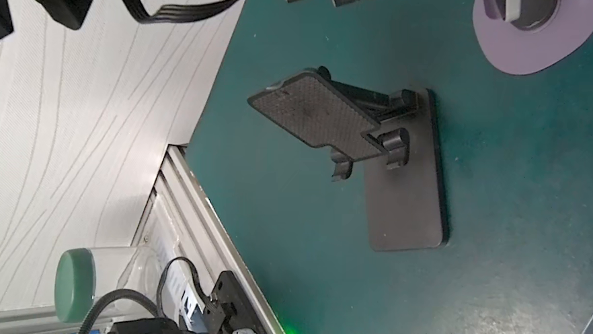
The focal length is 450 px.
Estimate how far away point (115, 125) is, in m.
0.593
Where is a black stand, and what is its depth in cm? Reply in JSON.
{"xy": [368, 124], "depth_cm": 29.8}
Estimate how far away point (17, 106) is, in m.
0.516
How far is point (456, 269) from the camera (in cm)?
32.1
